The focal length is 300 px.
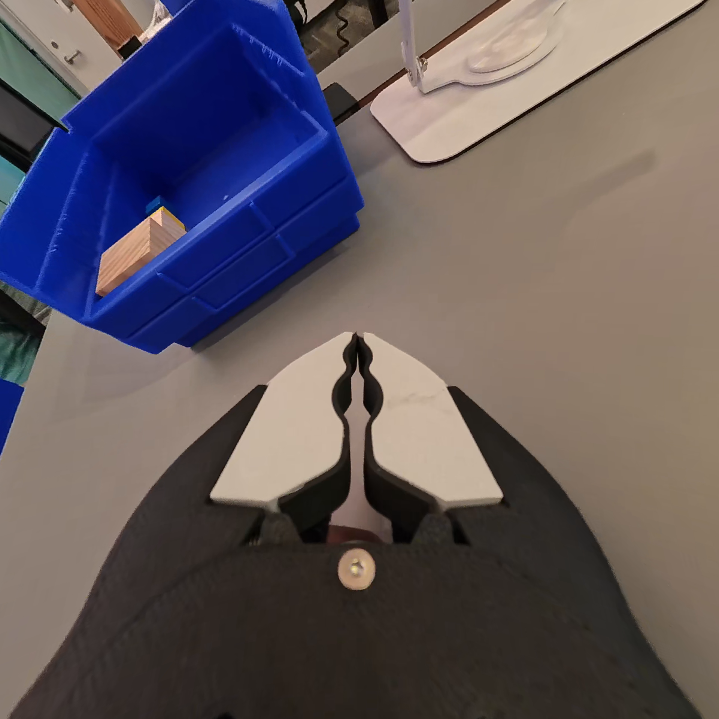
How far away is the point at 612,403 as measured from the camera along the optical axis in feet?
0.427

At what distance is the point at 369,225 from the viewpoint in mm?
247

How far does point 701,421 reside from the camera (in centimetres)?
11.6

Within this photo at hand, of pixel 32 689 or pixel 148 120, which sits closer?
pixel 32 689

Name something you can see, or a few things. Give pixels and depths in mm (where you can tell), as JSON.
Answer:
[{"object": "blue plastic bin", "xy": [241, 249], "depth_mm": 205}, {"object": "plain wooden cube", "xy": [132, 257], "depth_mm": 211}, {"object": "small blue block", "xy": [155, 204]}, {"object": "table", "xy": [554, 187], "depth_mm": 190}, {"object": "yellow-topped block", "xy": [171, 223]}]

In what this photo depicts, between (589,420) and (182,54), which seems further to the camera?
(182,54)

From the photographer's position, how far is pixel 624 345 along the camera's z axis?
0.138m

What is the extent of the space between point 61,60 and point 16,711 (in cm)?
433.0

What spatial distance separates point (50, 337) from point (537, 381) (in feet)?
1.904

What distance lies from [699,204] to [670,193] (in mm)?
15

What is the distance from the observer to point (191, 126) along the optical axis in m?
0.360

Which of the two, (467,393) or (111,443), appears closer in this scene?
(467,393)

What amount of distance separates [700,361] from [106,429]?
401mm

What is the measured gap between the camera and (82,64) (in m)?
2.586

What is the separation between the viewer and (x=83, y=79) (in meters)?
2.642

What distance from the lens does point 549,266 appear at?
169 millimetres

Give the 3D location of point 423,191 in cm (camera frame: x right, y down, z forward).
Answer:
(5.0, -13.3, 23.8)

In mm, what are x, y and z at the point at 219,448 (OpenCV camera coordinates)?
(-34, 22, 74)
